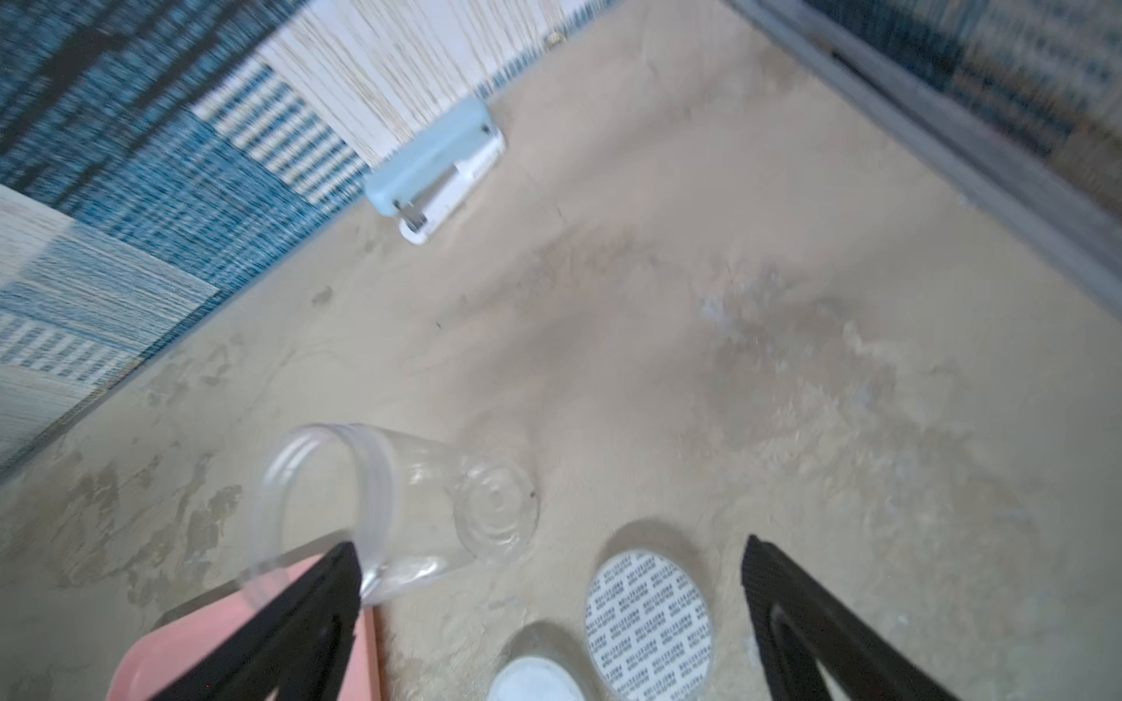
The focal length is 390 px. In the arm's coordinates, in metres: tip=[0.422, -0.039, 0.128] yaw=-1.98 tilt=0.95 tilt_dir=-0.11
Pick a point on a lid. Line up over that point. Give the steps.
Lid: at (648, 629)
Spot straight below the gripper: (638, 556)
Gap right in the image ~ 0.002 m
Gap up in the image ~ -0.027 m
Image right, in the arm's axes = (cos(yaw), sin(yaw)) = (cos(-1.98), sin(-1.98)) = (-0.398, -0.917)
Image up, in the arm's axes = (-sin(yaw), cos(yaw)) = (0.917, -0.398)
Move = gap right * image right + gap up * image up = 0.002 * (-0.398, -0.917) + (-0.027) * (0.917, -0.398) = (-0.026, 0.009) m
Goal = tip + move = (0.422, -0.039) + (-0.026, 0.009) = (0.396, -0.030) m
Distance to move = sqrt((-0.026)**2 + 0.009**2) = 0.028 m
Lined up already (within 0.02 m)? 0.028 >= 0.02, so no
